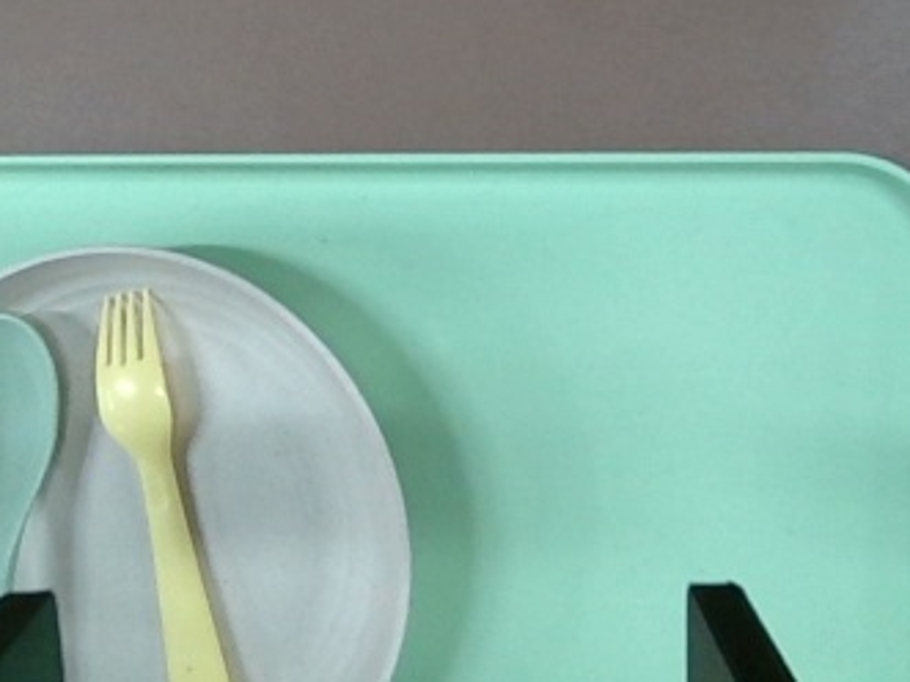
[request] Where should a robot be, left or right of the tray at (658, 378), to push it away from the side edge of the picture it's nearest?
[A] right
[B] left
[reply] [A]
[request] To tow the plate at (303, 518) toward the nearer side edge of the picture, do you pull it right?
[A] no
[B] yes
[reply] [A]
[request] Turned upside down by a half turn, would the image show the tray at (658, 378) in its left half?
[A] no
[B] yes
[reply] [B]
